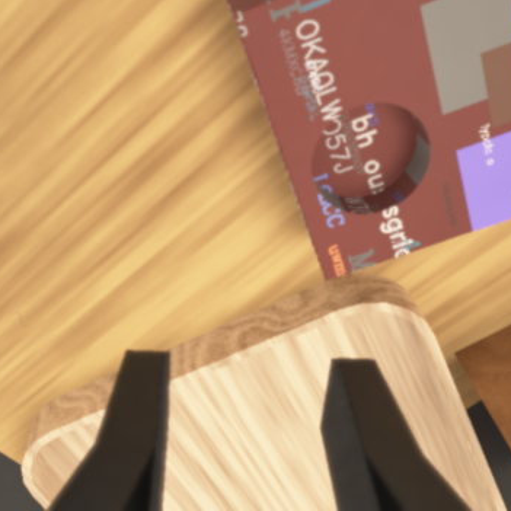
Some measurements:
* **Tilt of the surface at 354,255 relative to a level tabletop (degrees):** 0
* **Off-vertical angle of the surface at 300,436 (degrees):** 90
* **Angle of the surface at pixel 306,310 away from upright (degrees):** 0
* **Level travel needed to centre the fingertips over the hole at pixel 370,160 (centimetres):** 3.9
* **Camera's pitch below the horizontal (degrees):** 59
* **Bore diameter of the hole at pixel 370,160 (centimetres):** 2.9
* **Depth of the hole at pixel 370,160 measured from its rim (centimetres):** 1.0
